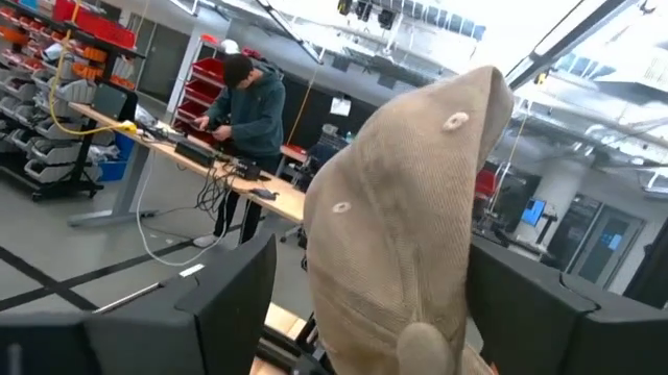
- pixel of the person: (245, 124)
